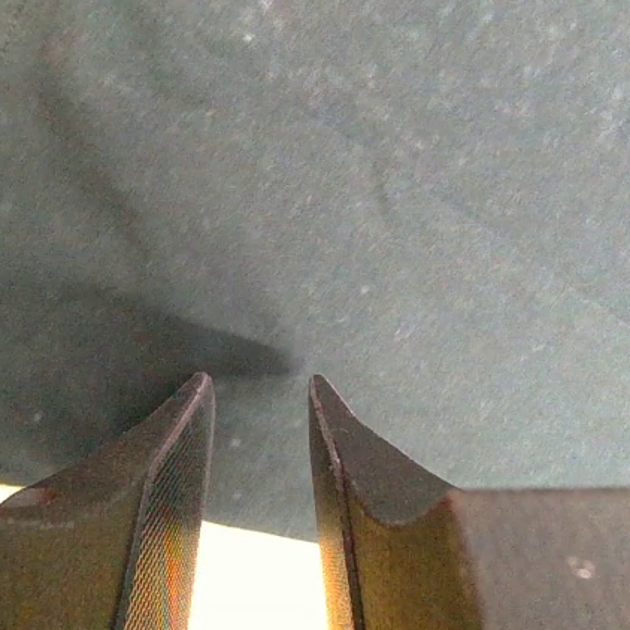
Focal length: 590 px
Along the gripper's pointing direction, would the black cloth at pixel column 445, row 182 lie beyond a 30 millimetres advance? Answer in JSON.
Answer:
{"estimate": true}
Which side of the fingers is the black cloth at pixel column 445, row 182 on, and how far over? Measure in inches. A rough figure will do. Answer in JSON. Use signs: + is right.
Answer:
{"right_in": 2}
